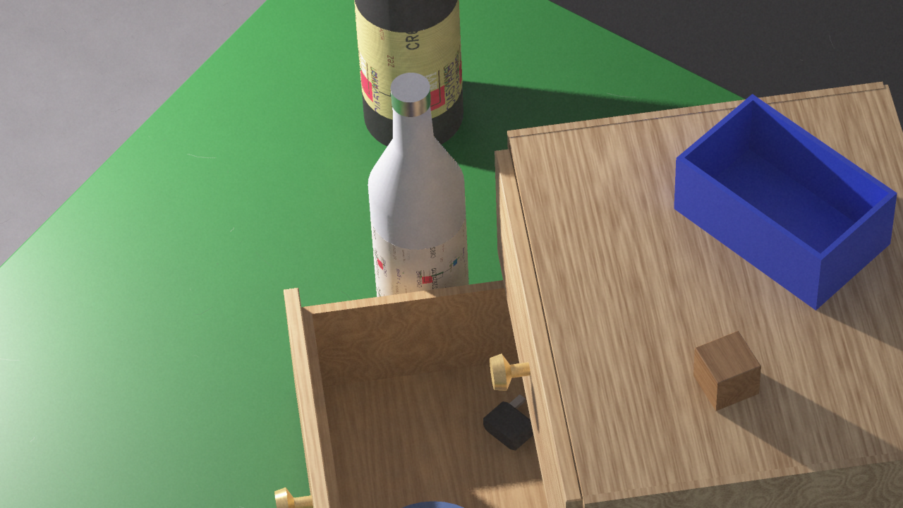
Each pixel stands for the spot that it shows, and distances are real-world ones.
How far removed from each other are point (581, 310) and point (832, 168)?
211 millimetres

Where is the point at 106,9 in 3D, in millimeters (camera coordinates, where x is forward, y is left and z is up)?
(4026, 449, 319)

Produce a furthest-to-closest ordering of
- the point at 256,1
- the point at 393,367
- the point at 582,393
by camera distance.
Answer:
the point at 256,1 → the point at 393,367 → the point at 582,393

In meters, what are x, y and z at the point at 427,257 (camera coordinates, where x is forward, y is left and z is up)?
(2.447, 0.019, -0.003)

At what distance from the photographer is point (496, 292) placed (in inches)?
97.02

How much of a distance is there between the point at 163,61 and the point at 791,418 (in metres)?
1.932

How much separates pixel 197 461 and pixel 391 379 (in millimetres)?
173

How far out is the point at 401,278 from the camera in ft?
8.108

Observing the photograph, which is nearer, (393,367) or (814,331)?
(814,331)

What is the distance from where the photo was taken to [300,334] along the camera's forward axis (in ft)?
7.905

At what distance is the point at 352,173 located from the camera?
268.1cm

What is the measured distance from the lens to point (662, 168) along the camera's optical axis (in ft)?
7.592

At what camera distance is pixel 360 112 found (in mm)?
2724

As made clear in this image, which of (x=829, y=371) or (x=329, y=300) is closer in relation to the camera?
(x=829, y=371)

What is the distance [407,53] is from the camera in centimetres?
259.3

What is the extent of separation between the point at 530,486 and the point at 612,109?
1.346ft

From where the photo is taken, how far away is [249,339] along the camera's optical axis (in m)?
2.575

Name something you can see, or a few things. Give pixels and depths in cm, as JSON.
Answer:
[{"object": "bottle", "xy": [417, 201], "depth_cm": 240.1}, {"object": "block", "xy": [726, 370], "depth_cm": 215.5}]
